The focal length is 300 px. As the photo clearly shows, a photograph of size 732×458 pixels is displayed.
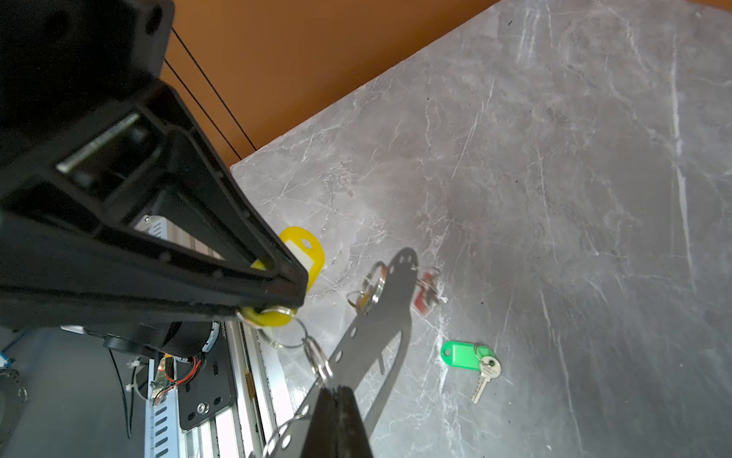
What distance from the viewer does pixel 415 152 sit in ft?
1.47

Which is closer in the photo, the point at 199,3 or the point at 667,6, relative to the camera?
the point at 199,3

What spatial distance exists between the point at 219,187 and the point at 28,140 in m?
0.05

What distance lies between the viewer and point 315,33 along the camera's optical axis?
49.9cm

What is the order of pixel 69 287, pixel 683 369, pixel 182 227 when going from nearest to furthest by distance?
pixel 69 287, pixel 182 227, pixel 683 369

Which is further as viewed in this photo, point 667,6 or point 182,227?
point 667,6

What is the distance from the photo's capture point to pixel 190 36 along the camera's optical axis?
0.42m

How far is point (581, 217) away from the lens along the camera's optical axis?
1.137ft

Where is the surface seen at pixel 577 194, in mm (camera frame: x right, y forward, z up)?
(233, 361, 36)

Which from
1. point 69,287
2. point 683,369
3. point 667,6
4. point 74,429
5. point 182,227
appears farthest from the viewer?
point 667,6

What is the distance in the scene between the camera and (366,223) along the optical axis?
0.41 metres

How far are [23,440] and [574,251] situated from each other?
2.364 feet

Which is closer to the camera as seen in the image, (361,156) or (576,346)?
(576,346)

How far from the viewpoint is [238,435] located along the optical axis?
31.0 cm

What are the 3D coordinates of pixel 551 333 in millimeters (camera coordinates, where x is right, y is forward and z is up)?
(170, 297, -91)

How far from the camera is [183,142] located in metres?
0.09

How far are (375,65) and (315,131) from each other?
0.598 feet

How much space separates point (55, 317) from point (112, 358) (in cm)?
44.7

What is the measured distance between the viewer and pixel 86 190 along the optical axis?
0.209 ft

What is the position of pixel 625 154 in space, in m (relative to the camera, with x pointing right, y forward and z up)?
(0.290, 0.372, 0.078)

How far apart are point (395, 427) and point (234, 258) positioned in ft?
0.83

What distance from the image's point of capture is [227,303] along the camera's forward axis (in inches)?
3.38

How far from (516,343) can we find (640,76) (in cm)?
37.1
